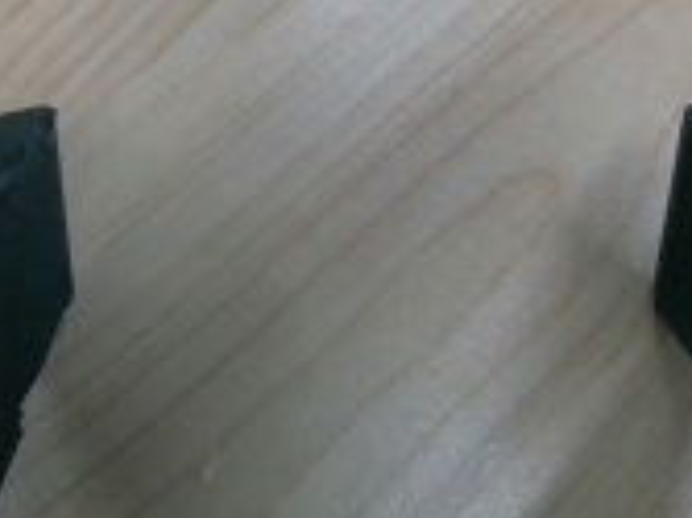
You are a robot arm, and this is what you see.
**Question:** what depth is the spot at pixel (304,31) at
In centimetres, please.
**Answer:** 11.9

**Question:** is the spot at pixel (532,130) closer than 6.8 centimeters to the camera
True or false?
**Answer:** false

**Question:** I want to know how far the spot at pixel (341,142) is from the camera. In centimetres, please.
**Answer:** 11.3

**Question:** camera to the spot at pixel (217,84) distance pls
In centimetres, please.
**Answer:** 11.5

**Question:** What is the depth value of the spot at pixel (557,457) in centimetres?
**Answer:** 10.0

**Question:** What is the true 3D distance from the spot at pixel (557,457) to the spot at pixel (354,466) in centimetres?
**Answer:** 2.2

**Question:** Please report the distance between the lens and the spot at pixel (354,466). In centimetres, please.
**Answer:** 9.9

**Question:** How far apart, point to point, are the spot at pixel (341,142) and the spot at pixel (304,31) in centimetres?
**Answer:** 1.8

